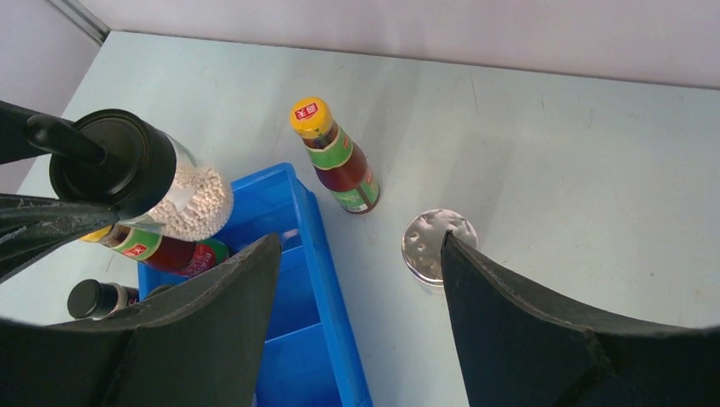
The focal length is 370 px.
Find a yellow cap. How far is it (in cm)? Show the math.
Location: (311, 116)
Endpoints: (292, 127), (329, 108)
Span in pixels = √((329 - 292)² + (127 - 108)²) = 42 px
Real span ≈ 3.2 cm
Depth = focal length · real span / span in pixels = 370 · 3.2 / 42 = 28.2 cm
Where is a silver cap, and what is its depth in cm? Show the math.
Location: (438, 220)
Endpoints: (411, 270), (460, 216)
Span in pixels = √((460 - 411)² + (270 - 216)²) = 73 px
Real span ≈ 5.5 cm
Depth = focal length · real span / span in pixels = 370 · 5.5 / 73 = 27.9 cm
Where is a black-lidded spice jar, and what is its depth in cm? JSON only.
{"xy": [96, 298], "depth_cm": 37.5}
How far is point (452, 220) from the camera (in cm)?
27.6
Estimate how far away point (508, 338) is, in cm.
8.4
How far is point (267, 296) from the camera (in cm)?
13.0
